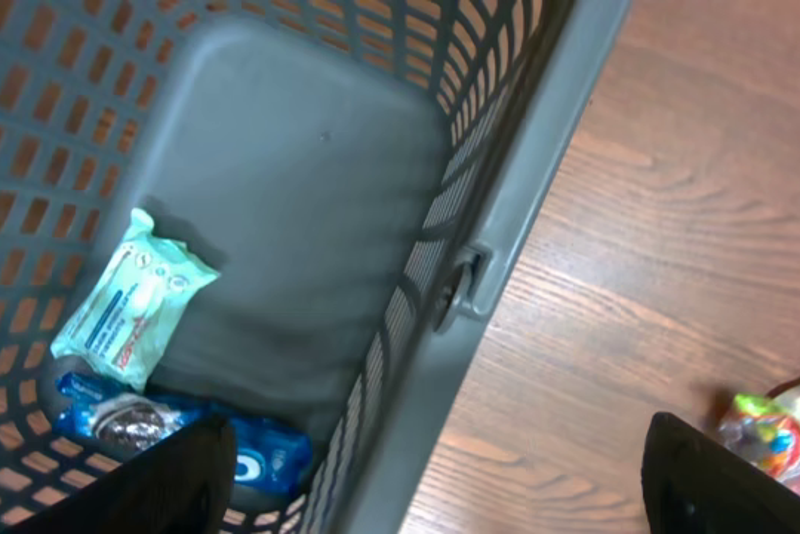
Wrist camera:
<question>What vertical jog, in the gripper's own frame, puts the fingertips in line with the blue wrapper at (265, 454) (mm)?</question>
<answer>The up/down offset of the blue wrapper at (265, 454) from the tool axis, in the gripper's frame, is 205 millimeters down.</answer>
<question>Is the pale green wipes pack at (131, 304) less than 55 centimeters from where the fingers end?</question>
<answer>Yes</answer>
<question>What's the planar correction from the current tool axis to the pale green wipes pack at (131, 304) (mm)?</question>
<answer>It's 220 millimeters to the left and 104 millimeters down in the gripper's frame.</answer>
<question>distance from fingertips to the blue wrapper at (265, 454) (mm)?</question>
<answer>Around 302 millimeters, I'd say.</answer>
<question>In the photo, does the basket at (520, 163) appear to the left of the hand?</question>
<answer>No</answer>
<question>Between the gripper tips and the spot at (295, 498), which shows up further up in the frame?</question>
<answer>In the frame, the gripper tips appear further up.</answer>
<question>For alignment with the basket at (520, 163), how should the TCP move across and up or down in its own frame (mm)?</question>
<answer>To center the basket at (520, 163) on the tool axis, the gripper moves 25 millimeters to the right and 40 millimeters up.</answer>
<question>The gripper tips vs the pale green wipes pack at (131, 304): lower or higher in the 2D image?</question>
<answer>The gripper tips are lower in the 2D image.</answer>
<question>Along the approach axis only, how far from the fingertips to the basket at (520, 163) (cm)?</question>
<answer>About 6.1 centimeters.</answer>
